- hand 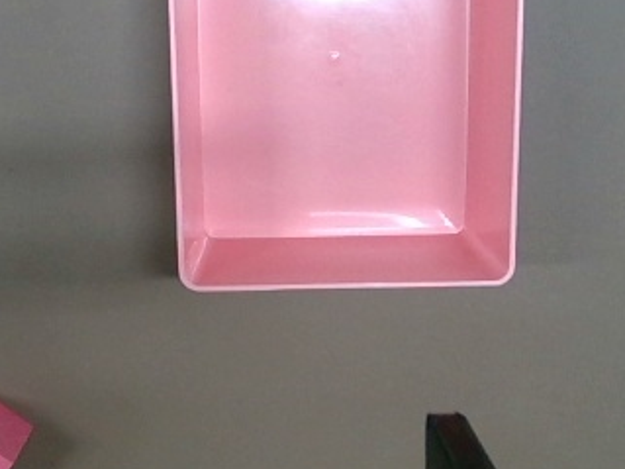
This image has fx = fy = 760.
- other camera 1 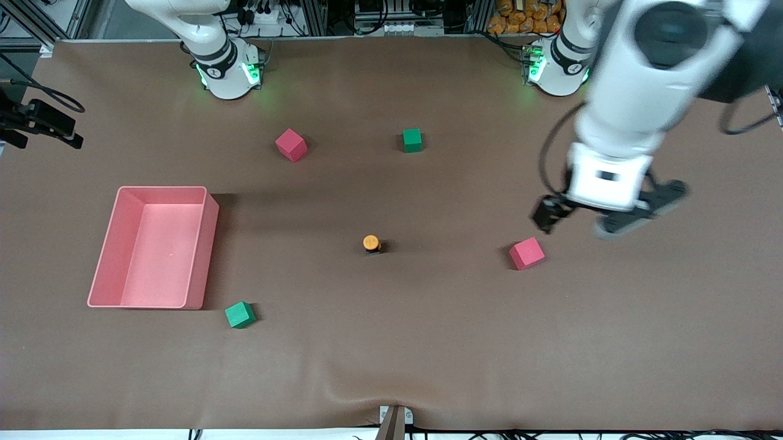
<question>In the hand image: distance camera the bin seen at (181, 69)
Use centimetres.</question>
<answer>53.0</answer>
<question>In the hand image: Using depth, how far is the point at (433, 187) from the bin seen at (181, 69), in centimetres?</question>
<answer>23.8</answer>
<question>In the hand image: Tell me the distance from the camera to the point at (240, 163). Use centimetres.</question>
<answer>62.8</answer>
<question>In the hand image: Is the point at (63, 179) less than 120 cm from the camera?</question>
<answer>yes</answer>
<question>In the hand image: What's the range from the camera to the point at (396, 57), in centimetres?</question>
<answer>60.9</answer>
